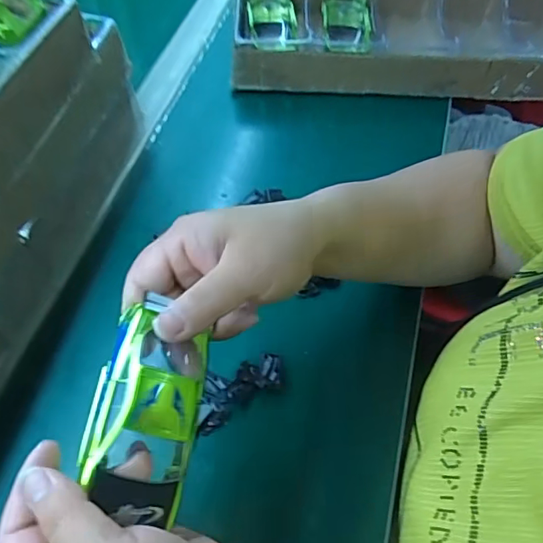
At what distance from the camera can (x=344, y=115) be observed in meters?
0.60

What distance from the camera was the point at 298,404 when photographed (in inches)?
14.95

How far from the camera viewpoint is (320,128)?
61.1cm

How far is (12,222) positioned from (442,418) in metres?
0.32

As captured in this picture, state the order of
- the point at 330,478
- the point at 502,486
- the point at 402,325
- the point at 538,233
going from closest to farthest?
the point at 502,486 → the point at 538,233 → the point at 330,478 → the point at 402,325

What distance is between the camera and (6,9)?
1.392ft

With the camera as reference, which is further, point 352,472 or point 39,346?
point 39,346

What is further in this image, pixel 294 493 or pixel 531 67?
pixel 531 67

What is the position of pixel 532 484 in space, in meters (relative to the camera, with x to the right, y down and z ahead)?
(0.120, 0.099, 0.221)

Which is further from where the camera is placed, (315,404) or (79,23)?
(79,23)

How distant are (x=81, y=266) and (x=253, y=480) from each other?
24.0 centimetres

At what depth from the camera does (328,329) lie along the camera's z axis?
41.4 centimetres

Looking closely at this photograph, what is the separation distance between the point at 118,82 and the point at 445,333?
1.305 ft

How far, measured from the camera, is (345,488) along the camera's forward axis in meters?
0.35

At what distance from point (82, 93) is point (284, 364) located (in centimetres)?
27.5

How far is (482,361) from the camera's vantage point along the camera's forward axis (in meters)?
0.28

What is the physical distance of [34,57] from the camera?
37.0cm

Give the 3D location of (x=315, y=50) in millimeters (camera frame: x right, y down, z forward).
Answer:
(48, -229, 561)

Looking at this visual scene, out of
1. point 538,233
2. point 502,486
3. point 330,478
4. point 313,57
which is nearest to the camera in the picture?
point 502,486

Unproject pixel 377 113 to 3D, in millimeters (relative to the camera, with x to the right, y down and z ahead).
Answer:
(124, -178, 603)

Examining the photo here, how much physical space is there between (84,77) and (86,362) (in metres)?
0.23

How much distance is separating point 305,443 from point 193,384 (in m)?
0.14

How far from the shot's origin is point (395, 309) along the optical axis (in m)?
0.42
